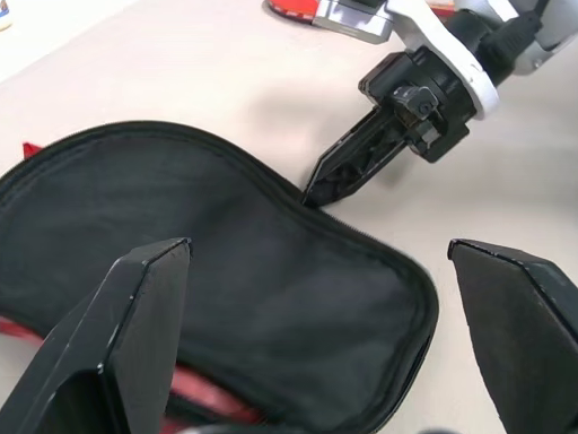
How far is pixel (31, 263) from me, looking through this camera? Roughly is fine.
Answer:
Maybe 10 inches.
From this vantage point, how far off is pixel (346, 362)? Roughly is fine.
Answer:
Estimated at 9 inches.
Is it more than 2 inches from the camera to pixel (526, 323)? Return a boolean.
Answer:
true
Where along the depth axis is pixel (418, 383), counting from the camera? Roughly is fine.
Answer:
Around 8 inches.
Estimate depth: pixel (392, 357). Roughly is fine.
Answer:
It's roughly 9 inches from the lens.
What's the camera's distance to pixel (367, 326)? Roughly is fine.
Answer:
It's roughly 9 inches from the lens.
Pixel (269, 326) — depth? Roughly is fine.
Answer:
The camera is 9 inches from pixel (269, 326).
